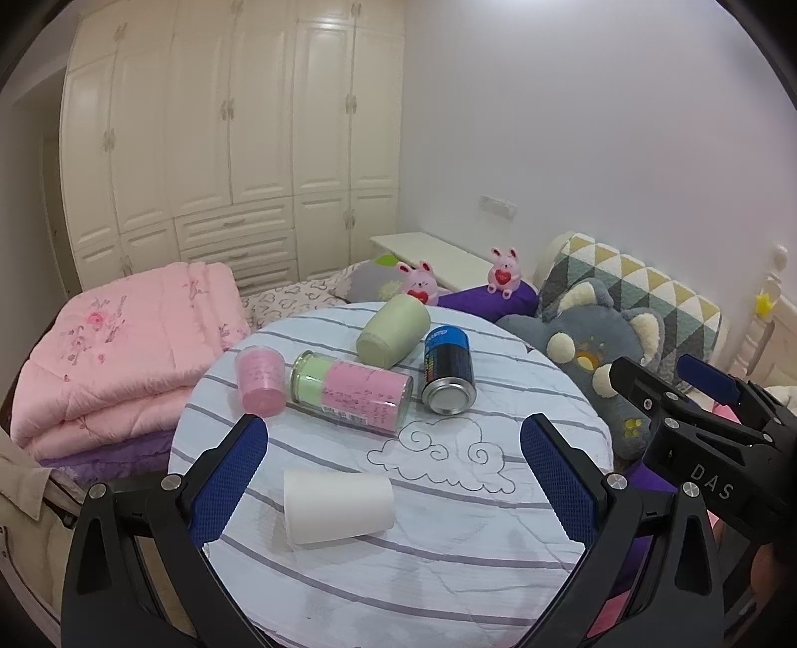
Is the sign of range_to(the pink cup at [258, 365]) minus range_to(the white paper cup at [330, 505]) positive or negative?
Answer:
positive
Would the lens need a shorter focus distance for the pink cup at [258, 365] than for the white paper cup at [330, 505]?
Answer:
no
